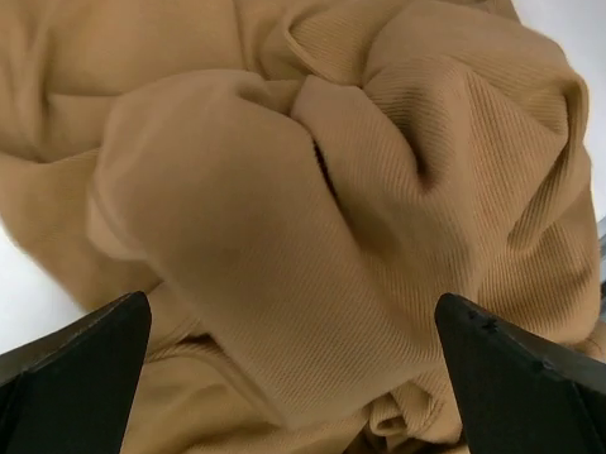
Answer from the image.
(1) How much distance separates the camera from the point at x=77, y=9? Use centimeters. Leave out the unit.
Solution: 22.9
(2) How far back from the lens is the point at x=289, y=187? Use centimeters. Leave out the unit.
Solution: 15.4
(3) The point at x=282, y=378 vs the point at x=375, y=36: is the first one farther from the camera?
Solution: no
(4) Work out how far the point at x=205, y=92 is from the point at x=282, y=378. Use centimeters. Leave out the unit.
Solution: 9.9
